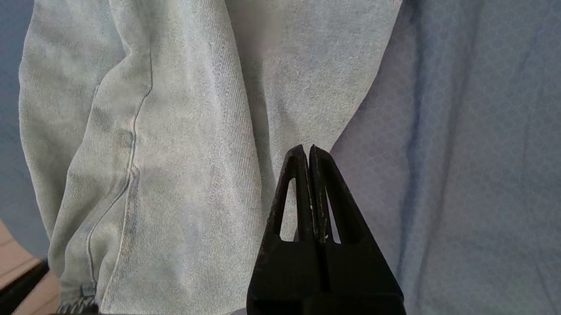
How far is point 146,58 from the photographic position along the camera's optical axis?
0.222 meters

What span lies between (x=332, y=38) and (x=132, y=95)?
16.5 centimetres

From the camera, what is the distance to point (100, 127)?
238 mm

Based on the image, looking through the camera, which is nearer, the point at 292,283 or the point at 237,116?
the point at 292,283

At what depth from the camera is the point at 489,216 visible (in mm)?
205

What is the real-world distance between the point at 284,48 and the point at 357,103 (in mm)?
65

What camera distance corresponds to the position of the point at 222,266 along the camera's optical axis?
23.2cm

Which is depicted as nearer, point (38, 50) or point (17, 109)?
point (38, 50)

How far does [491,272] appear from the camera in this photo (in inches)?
8.37

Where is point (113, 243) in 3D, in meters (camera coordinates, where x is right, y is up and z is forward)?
(-0.153, -0.078, 0.255)

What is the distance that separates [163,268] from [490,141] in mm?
280

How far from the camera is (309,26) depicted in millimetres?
193

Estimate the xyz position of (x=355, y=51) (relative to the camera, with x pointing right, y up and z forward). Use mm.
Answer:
(48, 70, 185)

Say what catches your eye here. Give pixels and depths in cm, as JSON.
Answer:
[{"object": "denim", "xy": [175, 153], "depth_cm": 23.3}]

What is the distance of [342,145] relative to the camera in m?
0.224

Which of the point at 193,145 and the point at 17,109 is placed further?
the point at 17,109

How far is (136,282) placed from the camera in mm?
253

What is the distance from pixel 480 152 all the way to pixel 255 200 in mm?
164
